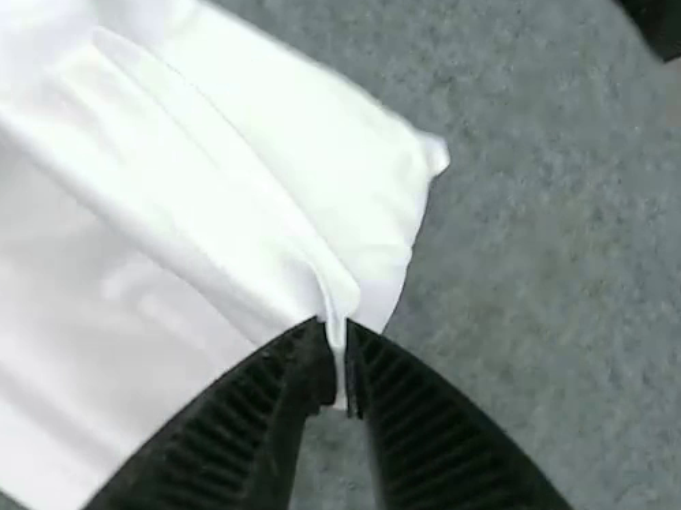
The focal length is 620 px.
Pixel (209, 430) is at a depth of 10.1 cm.
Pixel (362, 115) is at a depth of 30.2 cm.
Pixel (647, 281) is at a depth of 40.0 cm.
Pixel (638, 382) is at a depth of 38.6 cm.
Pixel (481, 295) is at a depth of 33.5 cm.
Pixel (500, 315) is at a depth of 34.0 cm.
